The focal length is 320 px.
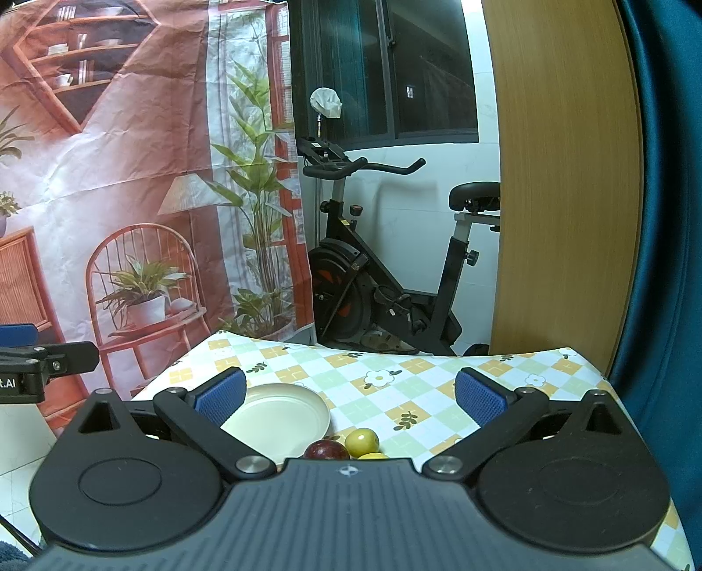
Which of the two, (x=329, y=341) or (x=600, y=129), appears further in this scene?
(x=329, y=341)

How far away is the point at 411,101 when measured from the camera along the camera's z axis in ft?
4.478

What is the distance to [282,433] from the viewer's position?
1.495 feet

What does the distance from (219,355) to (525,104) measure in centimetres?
84.6

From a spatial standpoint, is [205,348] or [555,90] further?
[205,348]

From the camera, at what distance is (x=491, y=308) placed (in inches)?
50.88

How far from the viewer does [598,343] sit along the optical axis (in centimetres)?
53.7

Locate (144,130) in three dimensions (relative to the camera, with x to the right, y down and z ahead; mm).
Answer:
(-628, -488, 774)

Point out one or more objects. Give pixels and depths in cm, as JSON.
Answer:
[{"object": "dark red fruit", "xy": [326, 450], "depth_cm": 35.9}, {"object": "plate", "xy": [281, 417], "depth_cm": 48.9}, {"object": "yellow-green fruit", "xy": [361, 442], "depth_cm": 39.2}]

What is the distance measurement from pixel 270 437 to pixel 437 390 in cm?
28.7

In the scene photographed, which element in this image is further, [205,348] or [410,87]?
[410,87]

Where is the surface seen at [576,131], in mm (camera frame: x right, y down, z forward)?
(429, -296, 453)

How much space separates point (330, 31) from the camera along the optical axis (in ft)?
5.099

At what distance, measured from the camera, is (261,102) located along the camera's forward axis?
1.063 meters

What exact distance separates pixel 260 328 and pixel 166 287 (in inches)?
17.03

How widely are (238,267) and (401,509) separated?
118.8 centimetres

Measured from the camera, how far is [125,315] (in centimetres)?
85.2

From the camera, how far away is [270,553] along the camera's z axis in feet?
0.111
